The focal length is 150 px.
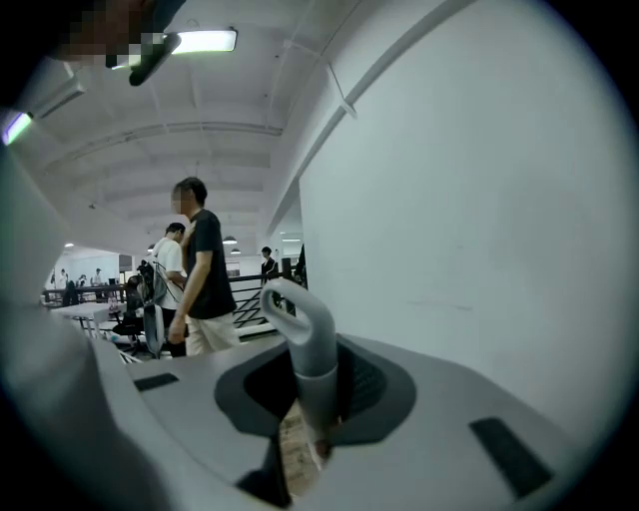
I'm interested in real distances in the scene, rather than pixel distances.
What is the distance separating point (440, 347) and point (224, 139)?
11.992 feet

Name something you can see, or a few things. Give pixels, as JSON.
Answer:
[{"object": "looped broom handle", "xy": [299, 334]}]

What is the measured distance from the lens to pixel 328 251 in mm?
1134

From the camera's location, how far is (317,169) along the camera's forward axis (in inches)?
48.77

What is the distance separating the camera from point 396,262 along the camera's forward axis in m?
0.624

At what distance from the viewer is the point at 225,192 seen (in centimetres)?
368.2

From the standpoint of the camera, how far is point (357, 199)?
2.684 feet

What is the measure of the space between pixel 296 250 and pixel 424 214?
4.508 meters

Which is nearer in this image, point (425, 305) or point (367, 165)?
point (425, 305)

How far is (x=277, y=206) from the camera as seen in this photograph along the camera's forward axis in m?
2.454

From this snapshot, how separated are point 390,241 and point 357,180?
0.414 metres

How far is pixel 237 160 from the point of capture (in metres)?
2.666

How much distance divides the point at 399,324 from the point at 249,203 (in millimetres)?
5345

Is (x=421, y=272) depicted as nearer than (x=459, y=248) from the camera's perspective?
No

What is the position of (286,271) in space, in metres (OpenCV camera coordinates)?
(-0.589, 0.276, 2.532)

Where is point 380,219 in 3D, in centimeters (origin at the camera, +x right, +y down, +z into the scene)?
(29.1, -17.8, 68.7)

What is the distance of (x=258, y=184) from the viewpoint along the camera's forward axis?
397.2 centimetres

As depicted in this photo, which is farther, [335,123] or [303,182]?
[303,182]
